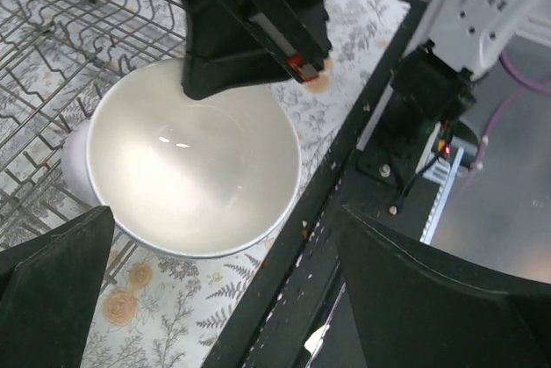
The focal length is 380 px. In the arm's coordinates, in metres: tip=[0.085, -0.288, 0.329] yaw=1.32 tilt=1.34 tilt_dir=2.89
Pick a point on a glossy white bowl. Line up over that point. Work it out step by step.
Glossy white bowl: at (194, 162)
Where the gripper would land: (227, 246)
Offset right in the picture ~ -0.022 m
Offset up in the picture ~ 0.062 m
Picture right, in the arm's axes = (cos(yaw), sin(yaw)) = (cos(1.32), sin(1.32)) = (0.248, 0.969)
Picture up, in the arm's axes = (-sin(yaw), cos(yaw)) = (-0.969, 0.248)
Move = offset right * picture right + offset up * picture up = -0.022 * (0.248, 0.969) + 0.062 * (-0.969, 0.248) = (-0.066, -0.006) m
Target = tip + move = (0.085, -0.288) + (-0.066, -0.006) = (0.019, -0.294) m
Distance to move = sqrt((-0.066)**2 + (-0.006)**2) = 0.066 m
Already lined up (within 0.02 m)? 0.066 >= 0.02, so no
